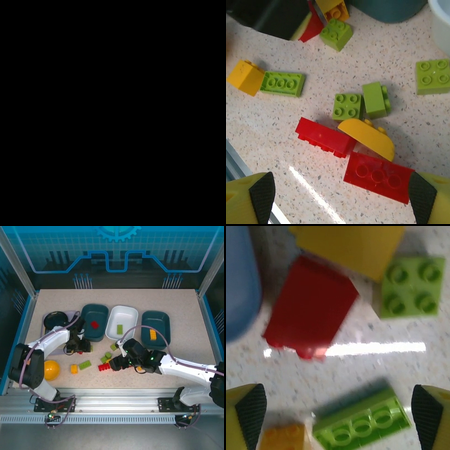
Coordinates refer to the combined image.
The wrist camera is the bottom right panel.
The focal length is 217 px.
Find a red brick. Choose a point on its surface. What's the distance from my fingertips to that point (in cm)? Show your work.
Where the fingertips would meet: at (338, 395), depth ≈ 9.3 cm
Red brick: at (309, 308), depth ≈ 9.3 cm
Ahead = object depth - fingertip depth = 9.3 - 9.3 = 0.0 cm
Right of the fingertips ≈ -1.2 cm
Down from the fingertips ≈ -3.8 cm
Straight-line distance = √(ahead² + right² + down²) = √(0.0² + (-1.2)² + (-3.8)²) = 4.0 cm
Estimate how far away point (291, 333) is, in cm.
9.7
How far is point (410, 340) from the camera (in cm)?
14.0
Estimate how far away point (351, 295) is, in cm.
9.3
